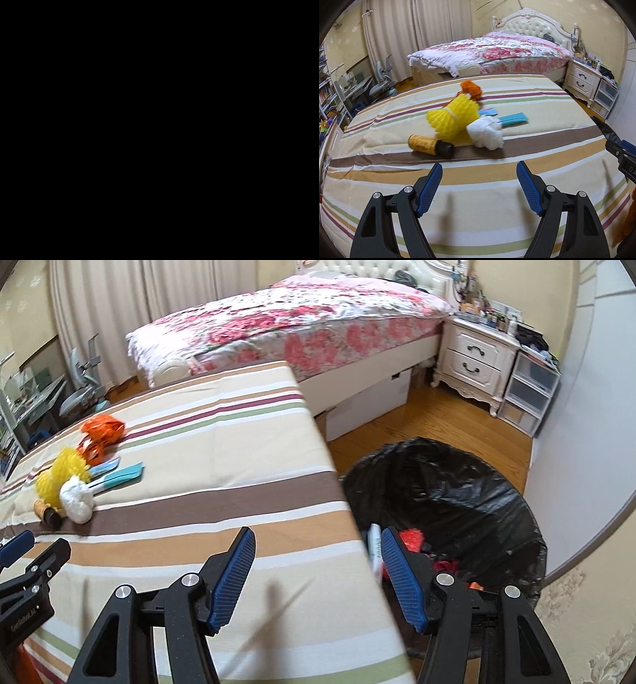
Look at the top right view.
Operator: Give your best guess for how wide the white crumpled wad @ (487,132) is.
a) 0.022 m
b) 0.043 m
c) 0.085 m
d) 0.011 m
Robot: b) 0.043 m
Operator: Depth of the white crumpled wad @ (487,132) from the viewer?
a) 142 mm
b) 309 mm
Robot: a) 142 mm
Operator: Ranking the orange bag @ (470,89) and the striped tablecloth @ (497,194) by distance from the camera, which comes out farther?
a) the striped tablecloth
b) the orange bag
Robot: b) the orange bag
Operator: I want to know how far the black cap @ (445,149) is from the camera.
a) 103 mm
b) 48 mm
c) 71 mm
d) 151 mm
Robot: d) 151 mm
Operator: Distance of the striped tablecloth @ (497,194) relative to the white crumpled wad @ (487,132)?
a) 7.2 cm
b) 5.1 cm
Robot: a) 7.2 cm
